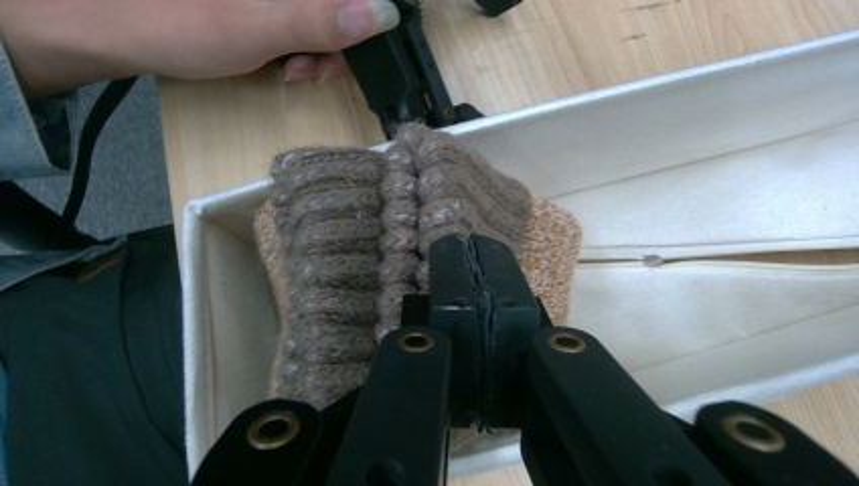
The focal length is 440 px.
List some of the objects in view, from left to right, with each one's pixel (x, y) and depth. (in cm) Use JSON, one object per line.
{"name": "brown knitted fabric", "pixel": [325, 207], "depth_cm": 13.5}
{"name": "gray knitted hat", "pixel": [343, 235], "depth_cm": 13.4}
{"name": "white fabric box", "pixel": [667, 179], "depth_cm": 23.9}

